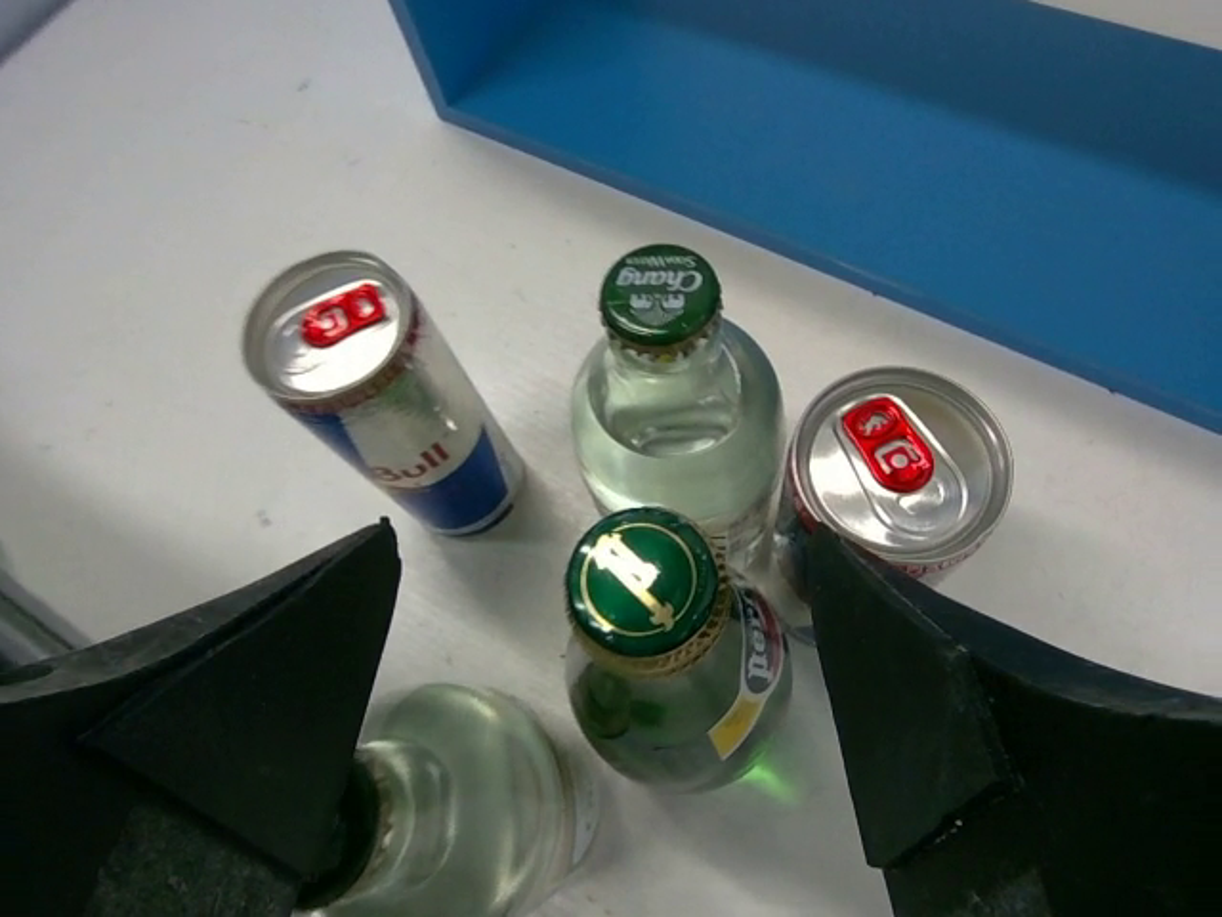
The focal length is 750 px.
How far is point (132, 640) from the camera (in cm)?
8.9
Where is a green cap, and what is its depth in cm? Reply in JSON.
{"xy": [659, 297], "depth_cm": 16.5}
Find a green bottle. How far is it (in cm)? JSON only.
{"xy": [642, 631], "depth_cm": 11.9}
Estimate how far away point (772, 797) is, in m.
0.27
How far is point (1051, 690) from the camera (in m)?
0.07
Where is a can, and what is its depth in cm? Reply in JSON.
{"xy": [340, 342], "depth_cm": 21.4}
